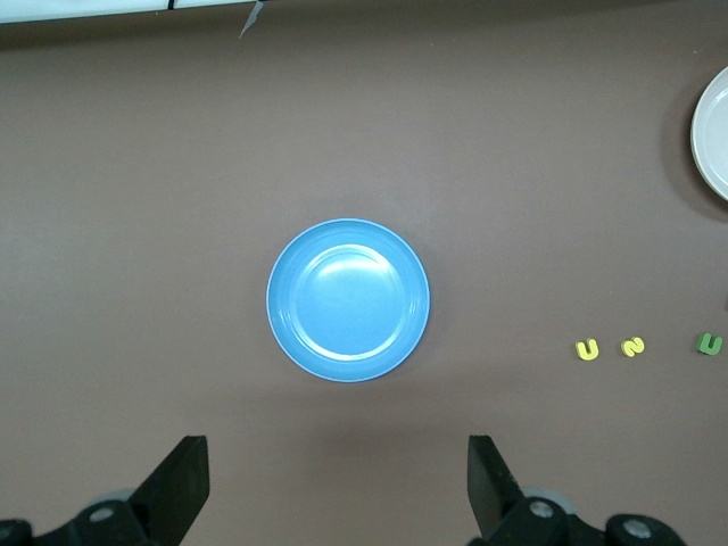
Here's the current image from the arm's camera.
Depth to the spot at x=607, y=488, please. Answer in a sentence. The z-distance from the camera to the spot at x=607, y=488 is 54.1cm.
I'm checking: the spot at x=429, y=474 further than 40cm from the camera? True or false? True.
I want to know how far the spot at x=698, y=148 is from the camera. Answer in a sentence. The picture puts the spot at x=698, y=148 at a depth of 52.7cm.
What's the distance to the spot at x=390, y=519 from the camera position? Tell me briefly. The spot at x=390, y=519 sits 54.9cm from the camera.
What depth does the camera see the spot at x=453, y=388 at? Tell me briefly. The camera is separated from the spot at x=453, y=388 by 55.0cm.
